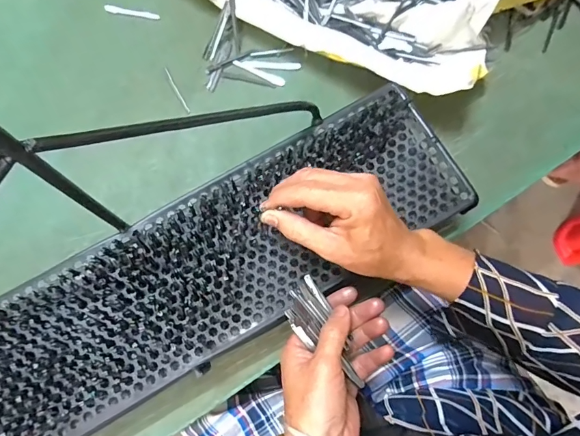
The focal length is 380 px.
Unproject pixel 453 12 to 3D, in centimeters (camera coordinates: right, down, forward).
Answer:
(18.1, -22.5, 46.0)

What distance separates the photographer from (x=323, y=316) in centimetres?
32.5

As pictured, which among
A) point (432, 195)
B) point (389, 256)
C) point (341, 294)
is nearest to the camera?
point (389, 256)

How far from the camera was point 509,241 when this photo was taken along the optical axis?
1.076m

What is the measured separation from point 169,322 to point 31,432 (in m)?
0.141

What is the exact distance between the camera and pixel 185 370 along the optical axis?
0.318 meters

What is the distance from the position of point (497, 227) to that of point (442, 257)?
889 millimetres

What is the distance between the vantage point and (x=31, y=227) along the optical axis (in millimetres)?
422

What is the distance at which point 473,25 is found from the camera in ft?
1.499

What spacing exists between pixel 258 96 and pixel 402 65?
16.9 centimetres

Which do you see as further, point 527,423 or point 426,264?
point 527,423

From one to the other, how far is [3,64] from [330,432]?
0.535 metres

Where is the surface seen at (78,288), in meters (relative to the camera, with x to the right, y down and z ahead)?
(-0.189, 0.064, 0.330)

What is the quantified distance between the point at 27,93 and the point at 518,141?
22.40 inches

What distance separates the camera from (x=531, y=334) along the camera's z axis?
0.971ft

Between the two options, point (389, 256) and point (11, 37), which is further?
point (11, 37)

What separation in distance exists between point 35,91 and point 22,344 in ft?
0.980

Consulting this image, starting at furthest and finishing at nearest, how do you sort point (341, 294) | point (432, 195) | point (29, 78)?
1. point (29, 78)
2. point (432, 195)
3. point (341, 294)

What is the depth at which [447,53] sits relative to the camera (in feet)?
1.587

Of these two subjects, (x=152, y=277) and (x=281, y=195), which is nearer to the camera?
(x=281, y=195)

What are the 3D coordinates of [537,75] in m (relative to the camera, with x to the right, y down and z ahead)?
(0.290, -0.165, 0.485)

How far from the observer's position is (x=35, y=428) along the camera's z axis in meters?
0.296

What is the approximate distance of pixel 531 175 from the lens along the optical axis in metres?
0.460
